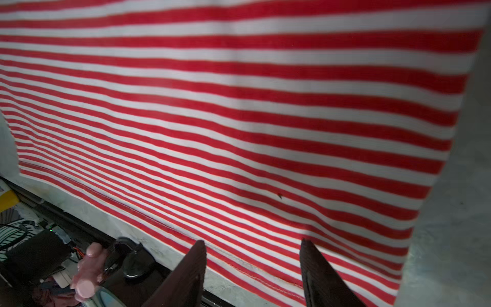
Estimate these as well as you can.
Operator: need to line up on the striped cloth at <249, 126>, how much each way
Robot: right by 0.0 centimetres, up by 5.9 centimetres
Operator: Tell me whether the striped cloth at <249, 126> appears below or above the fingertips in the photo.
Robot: above
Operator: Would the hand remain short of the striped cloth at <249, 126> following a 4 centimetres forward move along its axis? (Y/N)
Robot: N
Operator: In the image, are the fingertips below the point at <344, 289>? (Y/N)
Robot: N
